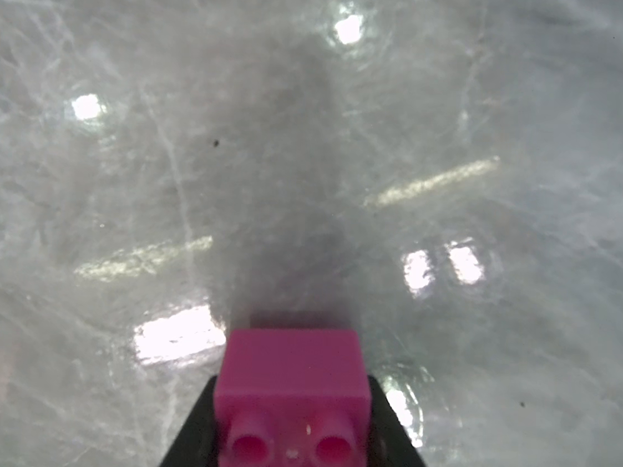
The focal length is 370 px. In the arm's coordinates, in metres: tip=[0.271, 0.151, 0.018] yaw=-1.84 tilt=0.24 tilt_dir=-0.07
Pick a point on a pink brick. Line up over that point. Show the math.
Pink brick: pixel (292, 375)
Where the gripper would land: (296, 395)
Gap right in the picture: about 0.000 m
Gap up in the picture: about 0.016 m
Picture right, in the arm's axes = (cos(yaw), sin(yaw)) = (cos(-1.84), sin(-1.84)) = (-0.266, -0.964)
Picture up, in the arm's axes = (-sin(yaw), cos(yaw)) = (0.964, -0.266)
Move = gap right * picture right + gap up * picture up = 0.000 * (-0.266, -0.964) + 0.016 * (0.964, -0.266) = (0.015, -0.004) m
New position = tip + move = (0.271, 0.151) + (0.015, -0.004) = (0.286, 0.147) m
Distance to move = sqrt(0.015^2 + (-0.004)^2) = 0.016 m
Lined up already (within 0.02 m)? 0.016 < 0.02, so yes
